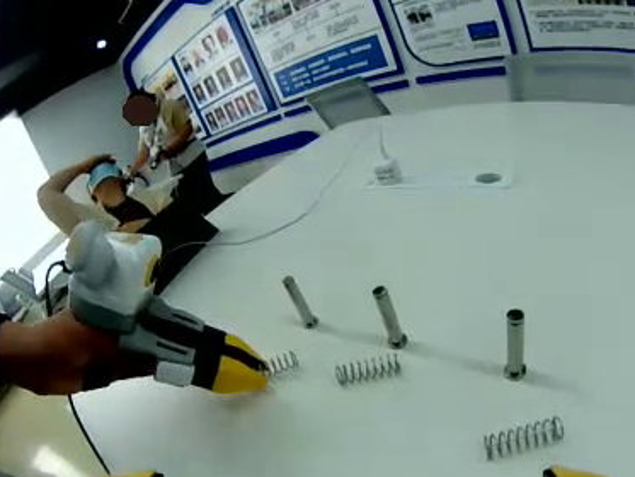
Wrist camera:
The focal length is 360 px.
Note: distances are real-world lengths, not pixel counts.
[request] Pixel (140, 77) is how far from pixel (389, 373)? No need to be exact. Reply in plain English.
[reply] About 482 cm apart.
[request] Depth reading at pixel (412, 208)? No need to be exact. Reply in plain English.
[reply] The camera is 50 cm from pixel (412, 208).
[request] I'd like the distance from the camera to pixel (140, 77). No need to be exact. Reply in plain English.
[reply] The camera is 385 cm from pixel (140, 77).
